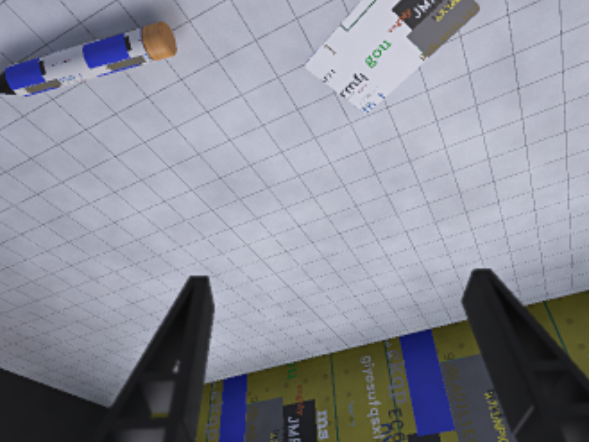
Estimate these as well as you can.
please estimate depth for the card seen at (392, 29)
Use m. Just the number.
0.249
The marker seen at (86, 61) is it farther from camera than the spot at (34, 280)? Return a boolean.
false
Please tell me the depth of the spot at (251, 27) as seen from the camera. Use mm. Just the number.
247
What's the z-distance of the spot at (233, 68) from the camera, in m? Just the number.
0.265
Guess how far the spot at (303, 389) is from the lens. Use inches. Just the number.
23.5
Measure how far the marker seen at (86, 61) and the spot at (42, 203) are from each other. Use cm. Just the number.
15.2
